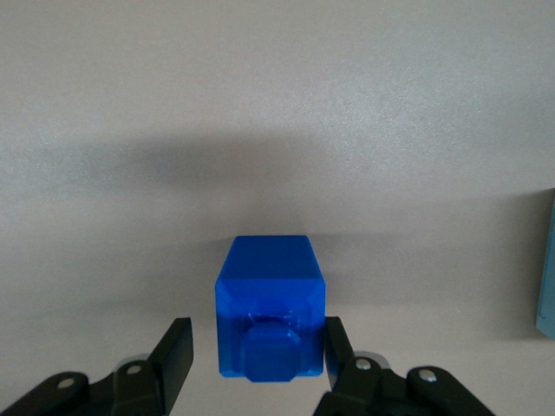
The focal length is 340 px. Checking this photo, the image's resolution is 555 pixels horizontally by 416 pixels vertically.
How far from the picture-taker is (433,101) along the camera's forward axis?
186 millimetres

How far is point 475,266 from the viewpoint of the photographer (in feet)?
0.667

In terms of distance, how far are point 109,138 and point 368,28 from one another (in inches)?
6.28

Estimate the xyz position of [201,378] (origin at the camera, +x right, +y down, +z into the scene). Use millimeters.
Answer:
(-53, 114, 222)

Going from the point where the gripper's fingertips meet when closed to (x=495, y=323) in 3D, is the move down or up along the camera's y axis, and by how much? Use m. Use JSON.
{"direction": "down", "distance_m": 0.020}

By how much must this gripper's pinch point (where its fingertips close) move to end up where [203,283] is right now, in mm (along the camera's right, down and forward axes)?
(-39, -6, 55)

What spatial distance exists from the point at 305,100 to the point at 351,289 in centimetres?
11.7

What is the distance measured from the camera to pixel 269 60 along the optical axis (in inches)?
7.27

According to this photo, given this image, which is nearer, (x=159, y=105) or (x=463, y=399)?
(x=463, y=399)

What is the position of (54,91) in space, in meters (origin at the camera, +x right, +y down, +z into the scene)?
(-0.131, -0.068, 0.191)

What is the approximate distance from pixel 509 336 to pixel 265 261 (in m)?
0.171

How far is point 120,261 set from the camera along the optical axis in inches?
8.22

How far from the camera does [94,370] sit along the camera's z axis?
0.733 feet

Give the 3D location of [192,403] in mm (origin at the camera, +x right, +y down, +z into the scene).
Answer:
(-61, 133, 226)

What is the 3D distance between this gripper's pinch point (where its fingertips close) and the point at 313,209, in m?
0.075

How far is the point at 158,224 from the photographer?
204mm

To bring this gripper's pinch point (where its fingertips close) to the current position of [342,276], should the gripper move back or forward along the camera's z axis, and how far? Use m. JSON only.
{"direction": "forward", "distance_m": 0.052}

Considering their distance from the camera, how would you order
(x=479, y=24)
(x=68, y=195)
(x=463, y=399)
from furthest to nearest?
(x=68, y=195) → (x=479, y=24) → (x=463, y=399)

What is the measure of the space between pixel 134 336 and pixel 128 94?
15.3 centimetres

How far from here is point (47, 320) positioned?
217mm

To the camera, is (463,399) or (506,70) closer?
(463,399)

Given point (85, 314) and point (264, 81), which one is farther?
point (85, 314)

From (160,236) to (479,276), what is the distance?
7.80 inches

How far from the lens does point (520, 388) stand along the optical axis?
21.7 cm

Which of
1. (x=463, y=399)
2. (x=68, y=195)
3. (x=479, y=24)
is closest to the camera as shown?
(x=463, y=399)

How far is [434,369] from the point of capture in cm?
9.7
